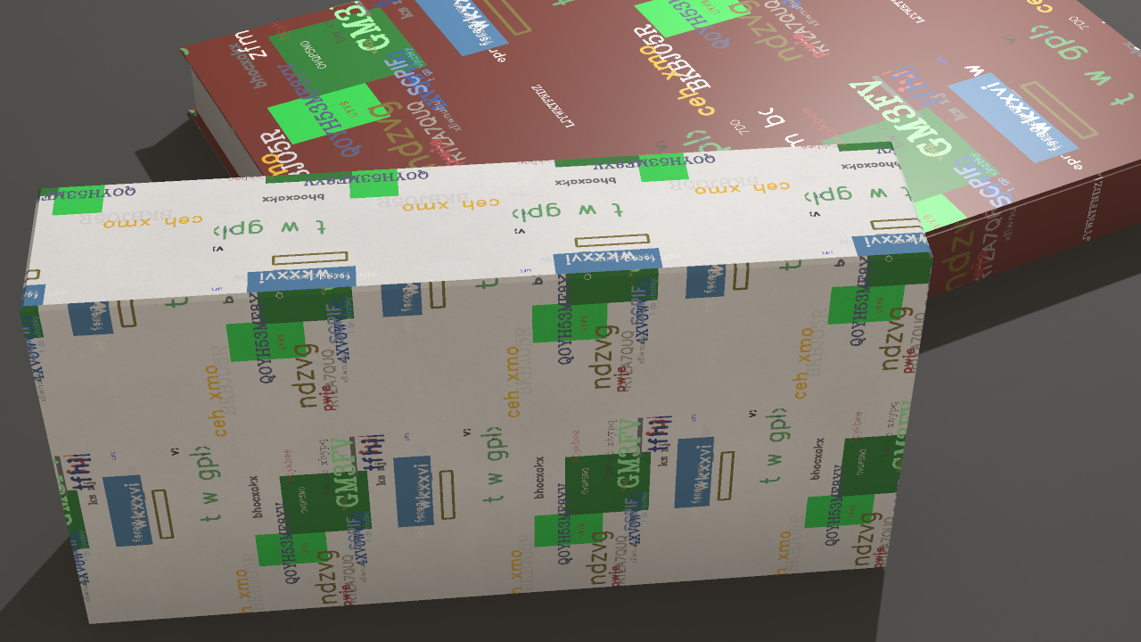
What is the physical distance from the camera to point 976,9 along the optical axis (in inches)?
23.52

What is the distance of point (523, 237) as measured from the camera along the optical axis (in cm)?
40.8

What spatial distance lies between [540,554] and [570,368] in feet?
0.178

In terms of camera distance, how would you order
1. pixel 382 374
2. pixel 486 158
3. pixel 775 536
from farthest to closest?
pixel 486 158, pixel 775 536, pixel 382 374

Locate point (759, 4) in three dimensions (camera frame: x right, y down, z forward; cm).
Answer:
(5.5, -9.1, 59.9)

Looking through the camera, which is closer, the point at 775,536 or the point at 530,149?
the point at 775,536

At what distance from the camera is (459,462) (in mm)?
429

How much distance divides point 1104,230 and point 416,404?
224mm

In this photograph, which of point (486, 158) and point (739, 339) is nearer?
point (739, 339)

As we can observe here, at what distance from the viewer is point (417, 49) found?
581 millimetres

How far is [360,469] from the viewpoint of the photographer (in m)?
0.428

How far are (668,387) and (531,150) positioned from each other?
14.1 cm

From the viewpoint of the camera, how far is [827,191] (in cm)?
42.0

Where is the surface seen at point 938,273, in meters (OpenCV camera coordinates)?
(0.094, -0.012, 0.531)

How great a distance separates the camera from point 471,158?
54.2 cm

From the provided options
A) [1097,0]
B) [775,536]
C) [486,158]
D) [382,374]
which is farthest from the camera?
[1097,0]

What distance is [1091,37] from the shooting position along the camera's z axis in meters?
0.587

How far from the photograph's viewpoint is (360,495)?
43.3 centimetres

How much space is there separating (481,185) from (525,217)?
14 mm

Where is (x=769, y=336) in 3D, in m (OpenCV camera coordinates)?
(0.040, 0.003, 0.415)

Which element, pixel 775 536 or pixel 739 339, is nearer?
pixel 739 339

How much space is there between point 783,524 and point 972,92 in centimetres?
16.9

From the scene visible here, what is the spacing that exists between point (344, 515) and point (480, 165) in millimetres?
79
